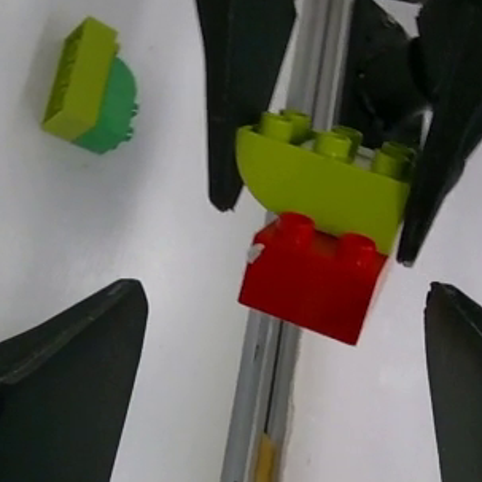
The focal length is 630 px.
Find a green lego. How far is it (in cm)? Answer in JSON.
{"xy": [350, 188], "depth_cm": 15.9}
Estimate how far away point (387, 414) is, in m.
0.502
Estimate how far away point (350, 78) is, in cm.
54.8
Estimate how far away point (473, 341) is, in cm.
10.5
